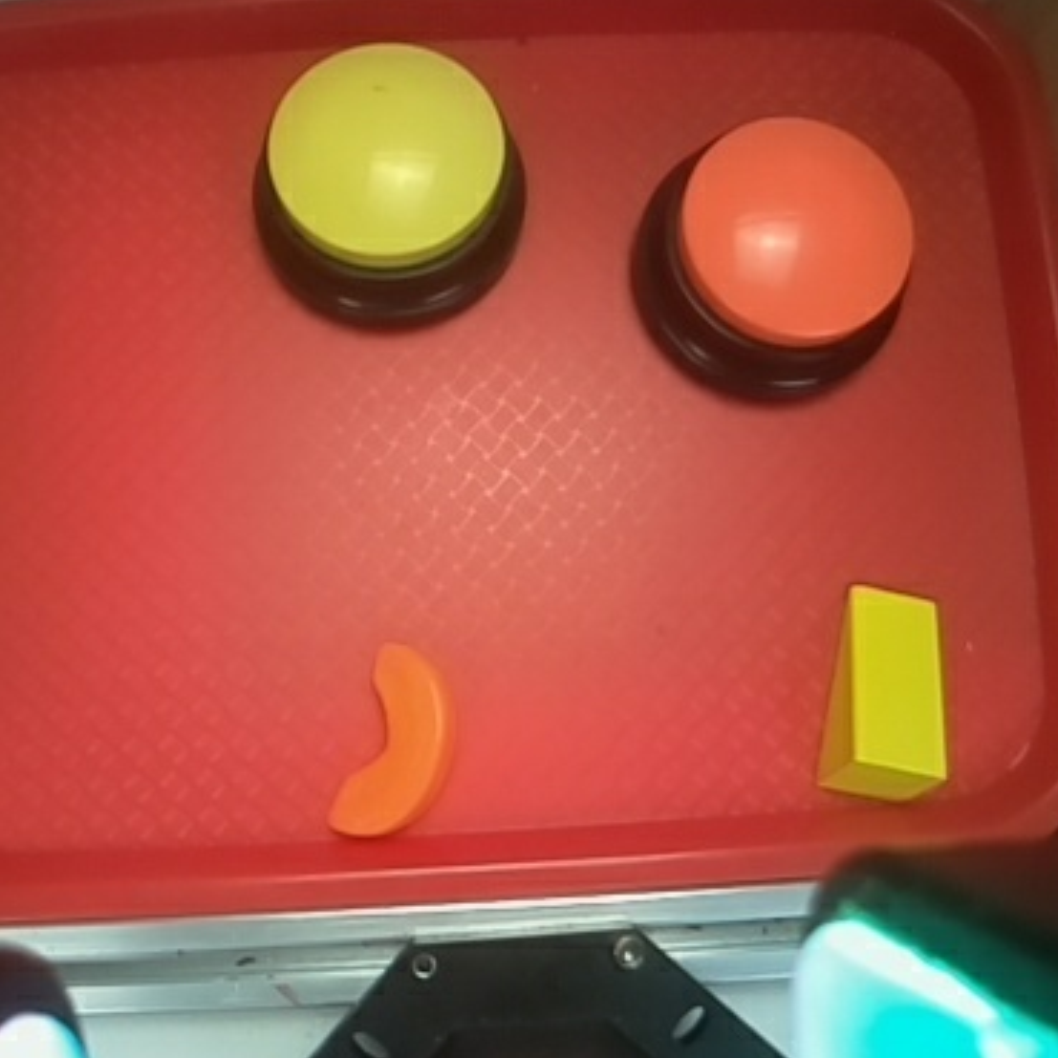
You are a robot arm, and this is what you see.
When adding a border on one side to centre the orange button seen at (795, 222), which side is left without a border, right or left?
left
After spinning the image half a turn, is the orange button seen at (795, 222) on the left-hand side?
yes
